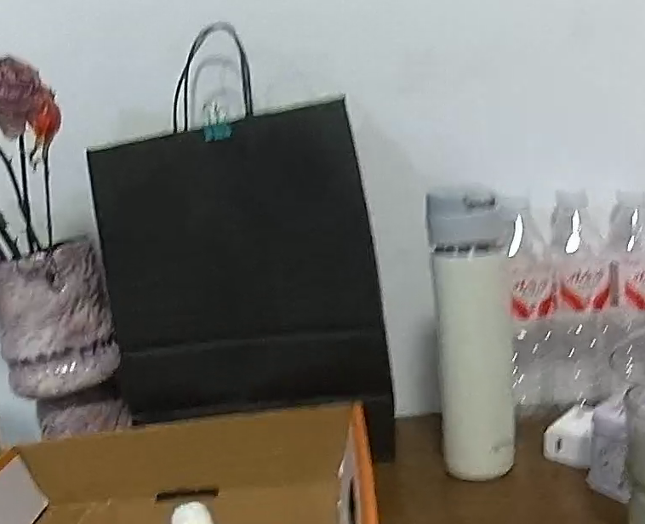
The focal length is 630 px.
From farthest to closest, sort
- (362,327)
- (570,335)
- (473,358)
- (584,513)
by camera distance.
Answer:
(570,335)
(362,327)
(473,358)
(584,513)

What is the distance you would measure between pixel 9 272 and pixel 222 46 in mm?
312

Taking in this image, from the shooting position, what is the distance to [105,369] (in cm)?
59.7

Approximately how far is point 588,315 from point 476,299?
0.176 m

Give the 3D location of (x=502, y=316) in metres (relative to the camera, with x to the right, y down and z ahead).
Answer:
(0.142, 0.036, 0.485)

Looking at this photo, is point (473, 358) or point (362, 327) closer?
point (473, 358)

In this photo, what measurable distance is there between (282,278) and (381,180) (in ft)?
0.528

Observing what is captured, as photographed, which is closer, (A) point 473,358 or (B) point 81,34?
(A) point 473,358

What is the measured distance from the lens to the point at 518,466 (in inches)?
20.17

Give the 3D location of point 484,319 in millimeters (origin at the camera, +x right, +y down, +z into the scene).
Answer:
(126, 40, 482)

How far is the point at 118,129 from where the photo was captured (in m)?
0.645

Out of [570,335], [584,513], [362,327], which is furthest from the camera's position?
[570,335]

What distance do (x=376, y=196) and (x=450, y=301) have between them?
7.26 inches

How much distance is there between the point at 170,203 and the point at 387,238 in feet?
0.721

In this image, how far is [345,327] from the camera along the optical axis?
0.546 metres

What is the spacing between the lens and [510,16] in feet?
1.960

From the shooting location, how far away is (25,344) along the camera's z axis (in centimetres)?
56.5

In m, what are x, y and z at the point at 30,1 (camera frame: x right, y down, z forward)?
(-0.307, -0.320, 0.631)

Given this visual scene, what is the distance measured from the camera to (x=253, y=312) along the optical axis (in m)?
0.559

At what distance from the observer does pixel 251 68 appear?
629mm

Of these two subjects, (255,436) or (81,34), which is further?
(81,34)

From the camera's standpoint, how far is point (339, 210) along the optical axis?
1.741ft

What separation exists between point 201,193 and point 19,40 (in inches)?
12.40
